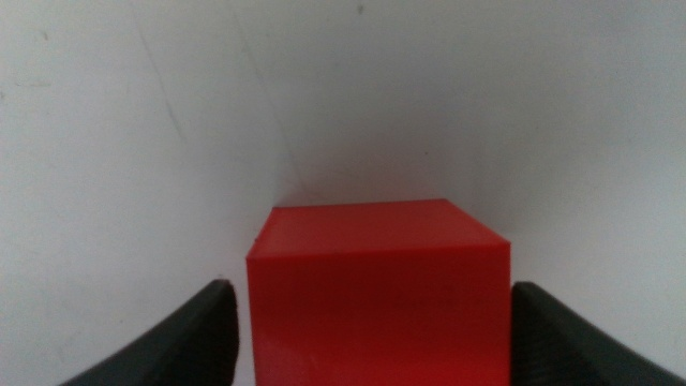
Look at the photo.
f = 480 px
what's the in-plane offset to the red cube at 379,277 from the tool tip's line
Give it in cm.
Right: 0.1 cm, up: 2.2 cm.
